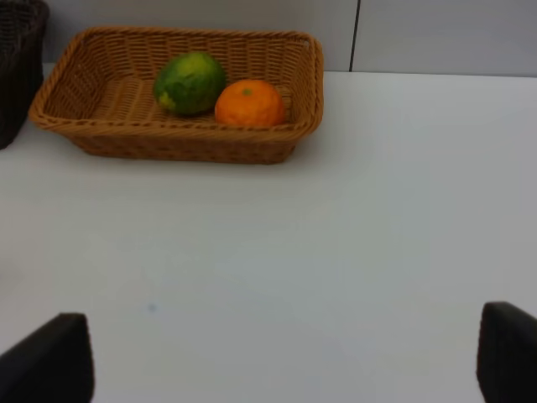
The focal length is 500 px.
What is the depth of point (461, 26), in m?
0.631
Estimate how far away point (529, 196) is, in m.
0.520
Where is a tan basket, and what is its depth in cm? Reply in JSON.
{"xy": [169, 143], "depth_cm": 52.3}
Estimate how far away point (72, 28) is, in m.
0.665
